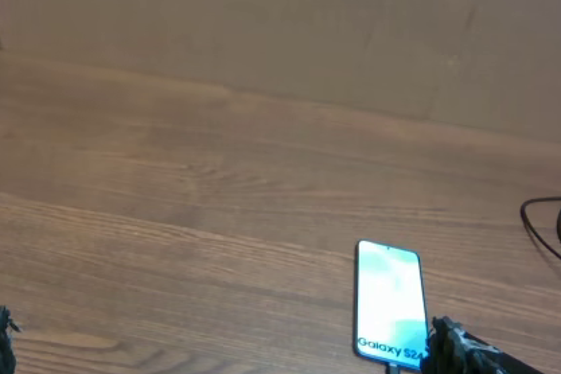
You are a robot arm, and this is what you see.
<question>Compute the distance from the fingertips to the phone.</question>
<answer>16.2 inches</answer>
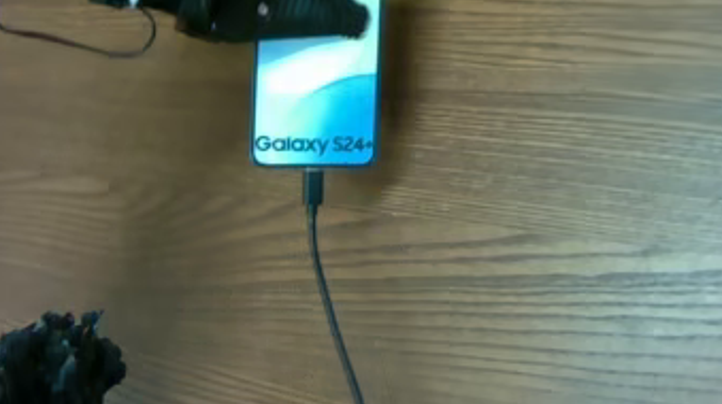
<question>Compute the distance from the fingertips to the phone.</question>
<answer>13.0 inches</answer>
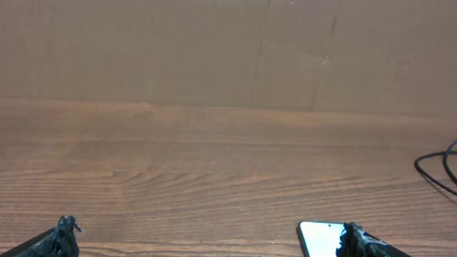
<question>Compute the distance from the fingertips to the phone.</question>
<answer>10.3 inches</answer>
